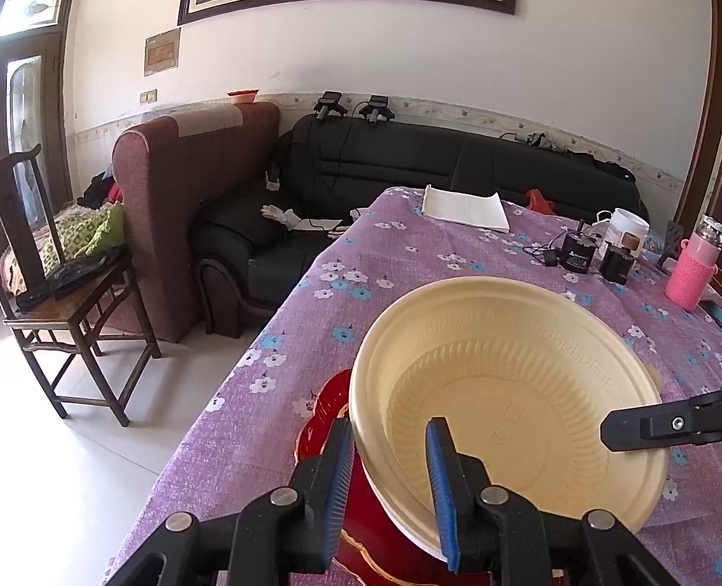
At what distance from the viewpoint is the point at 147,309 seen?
1285 millimetres

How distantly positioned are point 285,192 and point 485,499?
163.4cm

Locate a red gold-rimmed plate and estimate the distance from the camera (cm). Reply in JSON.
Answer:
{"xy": [394, 570], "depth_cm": 13.3}

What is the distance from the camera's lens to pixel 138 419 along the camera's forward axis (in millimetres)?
1058

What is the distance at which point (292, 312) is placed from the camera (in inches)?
14.03

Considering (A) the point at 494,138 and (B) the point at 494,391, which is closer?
(B) the point at 494,391

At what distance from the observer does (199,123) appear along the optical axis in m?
1.144

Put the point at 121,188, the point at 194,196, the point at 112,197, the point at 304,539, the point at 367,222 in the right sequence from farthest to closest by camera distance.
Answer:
the point at 112,197 → the point at 194,196 → the point at 121,188 → the point at 367,222 → the point at 304,539

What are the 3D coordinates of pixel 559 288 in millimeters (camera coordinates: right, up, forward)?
(279, 12, 444)

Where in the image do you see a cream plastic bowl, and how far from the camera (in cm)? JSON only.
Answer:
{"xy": [514, 392], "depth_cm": 17.1}

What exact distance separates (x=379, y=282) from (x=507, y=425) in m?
0.271

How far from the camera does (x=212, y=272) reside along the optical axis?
1.343 metres

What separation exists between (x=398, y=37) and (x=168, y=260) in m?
1.500

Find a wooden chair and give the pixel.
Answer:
[66,305]

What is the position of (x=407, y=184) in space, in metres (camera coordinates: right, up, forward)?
(0.205, 0.501, 1.556)

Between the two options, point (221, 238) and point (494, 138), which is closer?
point (221, 238)

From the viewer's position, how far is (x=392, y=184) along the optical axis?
5.107ft

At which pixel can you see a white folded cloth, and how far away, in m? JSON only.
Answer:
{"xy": [465, 209], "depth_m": 0.711}

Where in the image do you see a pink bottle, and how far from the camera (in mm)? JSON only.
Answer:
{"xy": [692, 277], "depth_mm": 433}

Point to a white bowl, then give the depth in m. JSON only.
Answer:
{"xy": [411, 524], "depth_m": 0.096}

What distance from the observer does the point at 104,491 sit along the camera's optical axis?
79.4cm

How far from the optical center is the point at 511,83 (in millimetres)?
1452

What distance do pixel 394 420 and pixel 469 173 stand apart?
5.051ft
